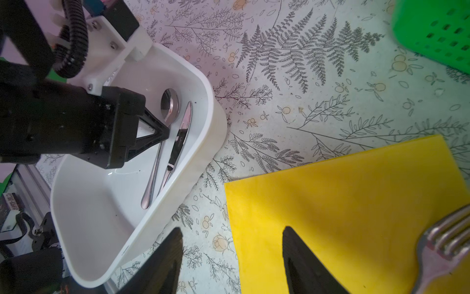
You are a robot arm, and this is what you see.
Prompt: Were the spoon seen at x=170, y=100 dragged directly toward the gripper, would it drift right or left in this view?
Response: Right

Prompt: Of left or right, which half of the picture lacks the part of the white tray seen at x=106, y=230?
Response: Right

